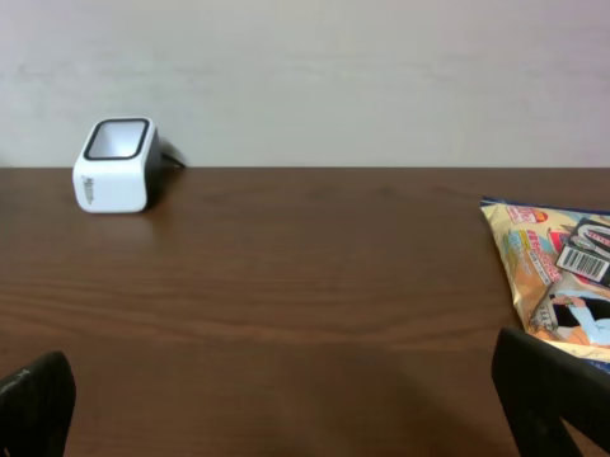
Question: left/right distance from the fingertips to the white barcode scanner
Use cm.
Answer: 18.3 centimeters to the left.

Question: Relative to where the hand is now, is the barcode label left or right?
Answer: Right.

Question: Along the gripper's forward direction, how far do the fingertips have left to the white barcode scanner? Use cm.
Answer: Around 39.8 centimeters.

